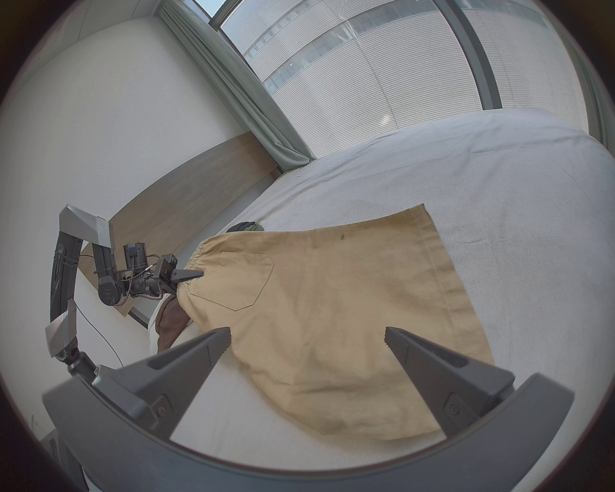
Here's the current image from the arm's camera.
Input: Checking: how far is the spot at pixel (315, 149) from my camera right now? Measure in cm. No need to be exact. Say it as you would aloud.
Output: one hundred twenty centimetres
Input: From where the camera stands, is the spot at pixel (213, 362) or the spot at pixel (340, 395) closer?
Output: the spot at pixel (213, 362)
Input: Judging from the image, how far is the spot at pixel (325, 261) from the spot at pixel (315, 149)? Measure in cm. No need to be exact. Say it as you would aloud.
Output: one hundred twenty-three centimetres
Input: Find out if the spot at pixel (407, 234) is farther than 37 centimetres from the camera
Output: no
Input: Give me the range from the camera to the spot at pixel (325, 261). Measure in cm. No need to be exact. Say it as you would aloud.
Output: twenty-five centimetres
